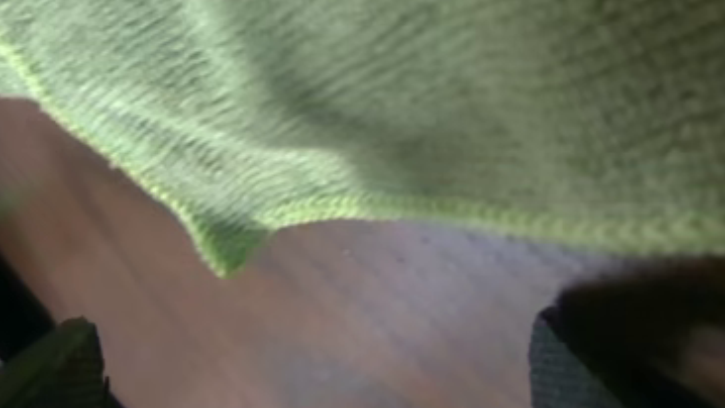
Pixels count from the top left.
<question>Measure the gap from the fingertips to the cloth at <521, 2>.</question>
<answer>2.5 inches</answer>
